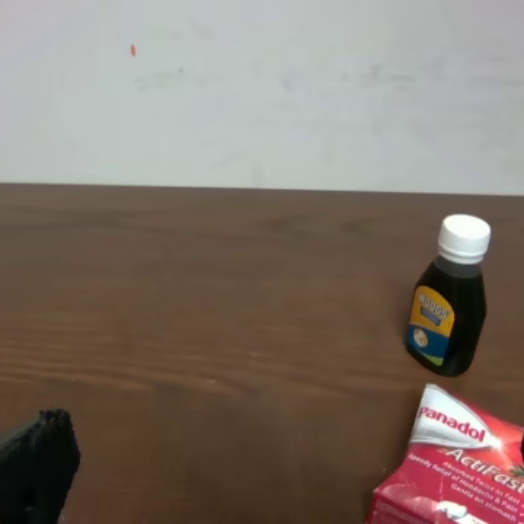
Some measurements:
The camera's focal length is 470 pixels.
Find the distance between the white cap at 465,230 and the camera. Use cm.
28.7
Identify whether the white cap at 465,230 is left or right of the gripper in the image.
right
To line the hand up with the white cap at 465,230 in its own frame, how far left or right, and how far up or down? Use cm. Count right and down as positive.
10.7, 3.7
